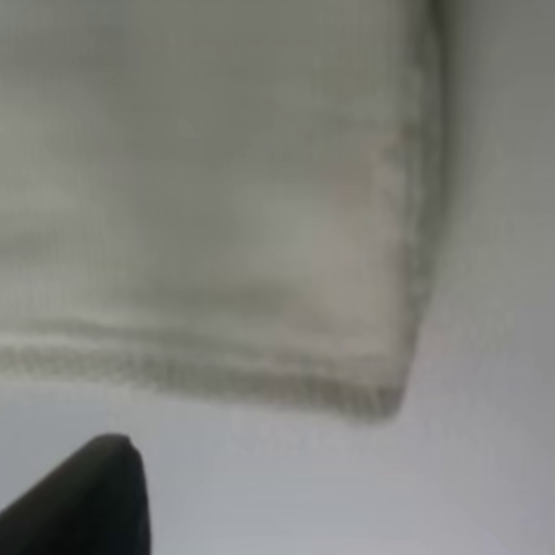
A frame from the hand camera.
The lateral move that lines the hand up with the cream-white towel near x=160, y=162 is 1.5 in left.
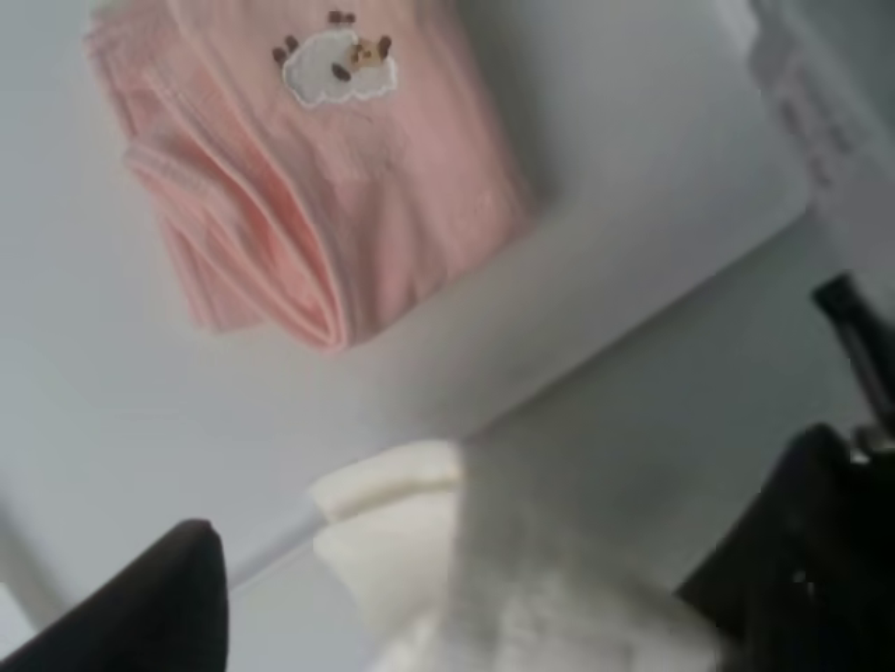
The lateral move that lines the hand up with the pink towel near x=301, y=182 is 2.0 in left.
